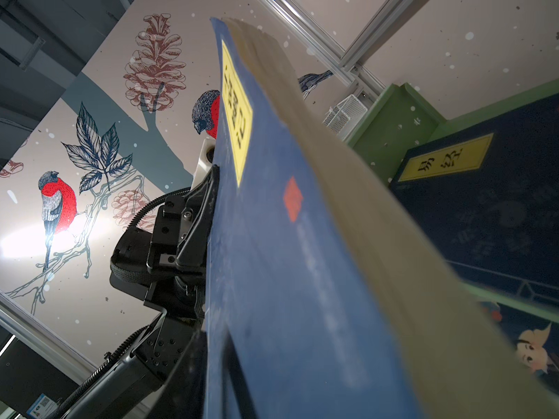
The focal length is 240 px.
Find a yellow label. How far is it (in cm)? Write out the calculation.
Location: (460, 157)
Endpoints: (400, 176), (486, 150)
Size in pixels = sqrt((486 - 400)^2 + (176 - 150)^2) = 90 px
Real size: about 8.5 cm
Depth = focal length * real size / size in pixels = 240 * 8.5 / 90 = 22.7 cm
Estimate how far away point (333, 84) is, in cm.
65.0
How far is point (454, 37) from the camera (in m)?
0.437
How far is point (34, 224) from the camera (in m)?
0.621
